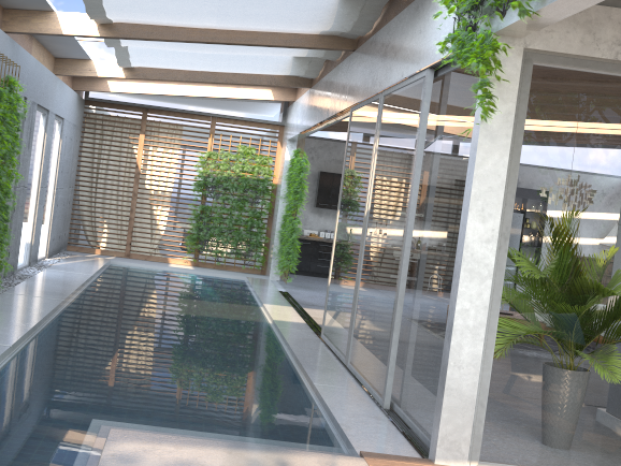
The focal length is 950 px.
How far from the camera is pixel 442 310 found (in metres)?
6.71

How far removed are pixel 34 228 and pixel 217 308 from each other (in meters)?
3.51

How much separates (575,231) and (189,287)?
33.4 ft

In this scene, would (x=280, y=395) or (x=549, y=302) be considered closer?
(x=549, y=302)

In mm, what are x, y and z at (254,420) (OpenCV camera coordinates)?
(-412, 1363, 6933)

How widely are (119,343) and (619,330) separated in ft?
16.3

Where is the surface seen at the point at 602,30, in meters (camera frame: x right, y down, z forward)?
(1.80, -1.26, 6.10)

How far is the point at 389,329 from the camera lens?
7854 mm

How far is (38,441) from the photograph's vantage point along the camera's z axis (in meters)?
5.57

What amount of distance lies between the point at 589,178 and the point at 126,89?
503 inches

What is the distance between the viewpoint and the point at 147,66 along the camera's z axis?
14620 mm

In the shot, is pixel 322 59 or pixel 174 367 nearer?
pixel 174 367

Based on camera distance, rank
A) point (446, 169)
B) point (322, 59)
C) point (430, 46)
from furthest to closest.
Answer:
point (322, 59), point (430, 46), point (446, 169)

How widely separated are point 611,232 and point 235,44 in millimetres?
6243

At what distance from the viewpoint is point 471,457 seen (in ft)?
20.2

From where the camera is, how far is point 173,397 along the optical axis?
728 cm

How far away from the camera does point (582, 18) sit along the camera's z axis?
6.09 m

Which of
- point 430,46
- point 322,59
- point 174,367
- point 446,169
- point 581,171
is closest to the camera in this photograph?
point 581,171

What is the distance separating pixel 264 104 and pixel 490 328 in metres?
13.7

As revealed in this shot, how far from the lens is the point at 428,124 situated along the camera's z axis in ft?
25.5

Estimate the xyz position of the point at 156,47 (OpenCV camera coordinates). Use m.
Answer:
(-2.05, -2.47, 12.54)

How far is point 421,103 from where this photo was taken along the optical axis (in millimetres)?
7721

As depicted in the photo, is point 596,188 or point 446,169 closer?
point 596,188
